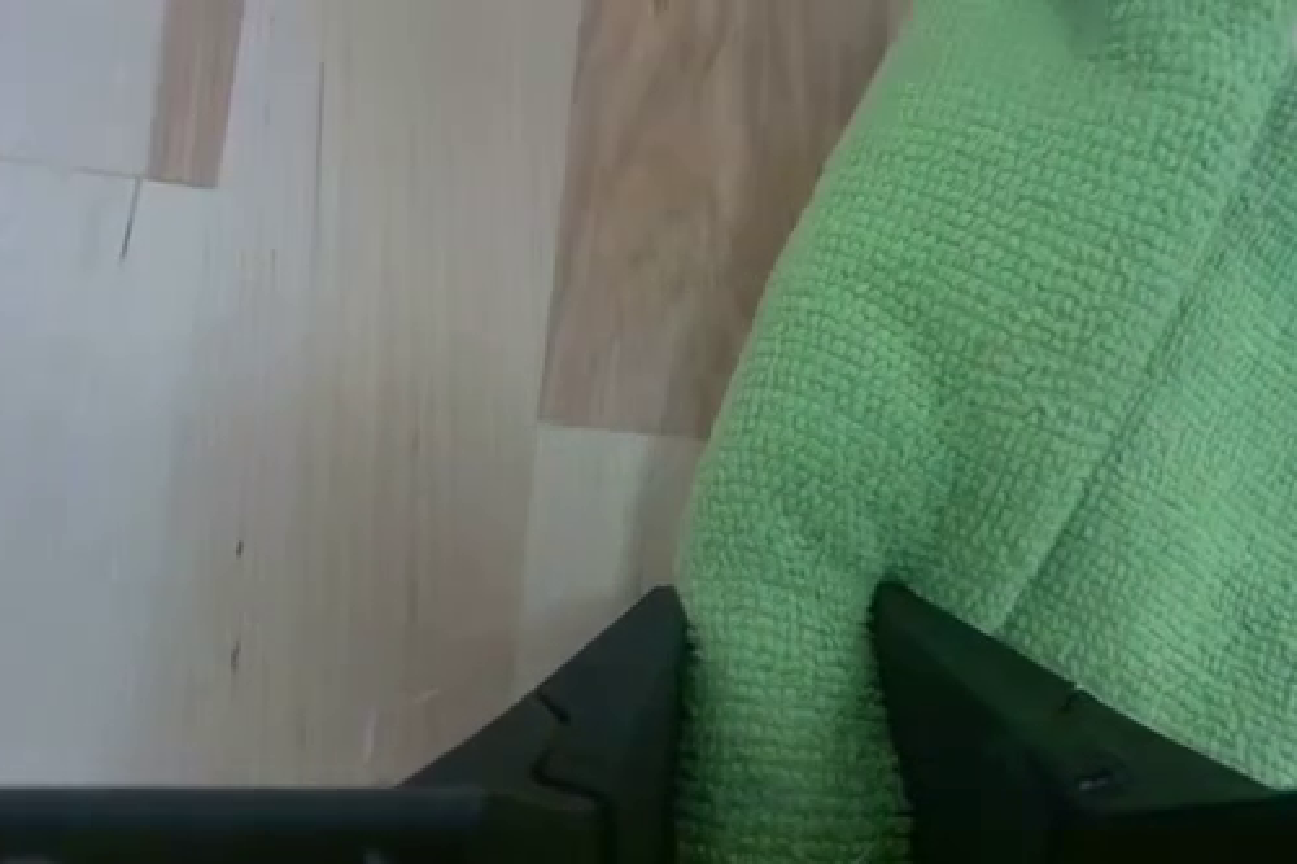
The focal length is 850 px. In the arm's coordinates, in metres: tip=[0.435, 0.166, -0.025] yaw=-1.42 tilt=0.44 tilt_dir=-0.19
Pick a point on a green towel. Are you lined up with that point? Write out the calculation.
Green towel: pixel (787, 530)
Spot straight below the gripper: (775, 614)
Offset right in the picture: about -0.002 m
Offset up in the picture: about 0.011 m
Picture right, in the arm's axes = (cos(yaw), sin(yaw)) = (cos(-1.42), sin(-1.42)) = (0.150, -0.989)
Picture up, in the arm's axes = (-sin(yaw), cos(yaw)) = (0.989, 0.150)
Move = offset right * picture right + offset up * picture up = -0.002 * (0.150, -0.989) + 0.011 * (0.989, 0.150) = (0.011, 0.004) m
Target = tip + move = (0.435, 0.166) + (0.011, 0.004) = (0.446, 0.170) m
Distance to move = sqrt(0.011^2 + 0.004^2) = 0.012 m
Lined up (within 0.02 m)? 0.012 < 0.02, so yes
